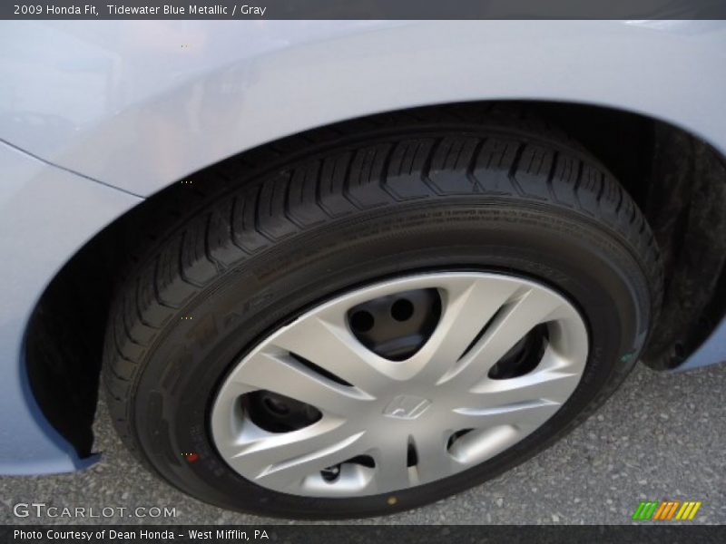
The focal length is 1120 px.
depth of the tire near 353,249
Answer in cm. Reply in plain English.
The estimated depth of the tire near 353,249 from the camera is 106.1 centimeters.
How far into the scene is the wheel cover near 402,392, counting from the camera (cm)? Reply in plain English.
From the lens, the wheel cover near 402,392 is about 119.2 centimeters away.
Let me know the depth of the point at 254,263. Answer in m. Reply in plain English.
The camera sees the point at 254,263 at a depth of 1.058 meters.
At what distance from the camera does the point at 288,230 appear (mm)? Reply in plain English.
From where the picture was taken, the point at 288,230 is about 1049 millimeters away.
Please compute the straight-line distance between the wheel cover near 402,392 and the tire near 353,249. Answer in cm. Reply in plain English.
The distance separating the wheel cover near 402,392 and the tire near 353,249 is roughly 20.4 centimeters.
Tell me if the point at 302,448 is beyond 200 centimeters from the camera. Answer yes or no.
No.
